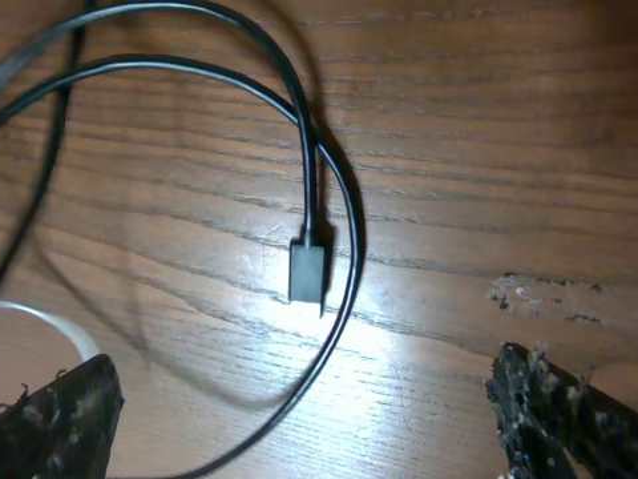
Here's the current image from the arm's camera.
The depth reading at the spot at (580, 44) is 130 millimetres.
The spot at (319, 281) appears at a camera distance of 177 millimetres.
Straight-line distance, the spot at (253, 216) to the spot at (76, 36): 101 millimetres.
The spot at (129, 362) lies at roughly 230 millimetres from the camera.
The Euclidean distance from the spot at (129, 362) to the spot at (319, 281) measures 127 millimetres.
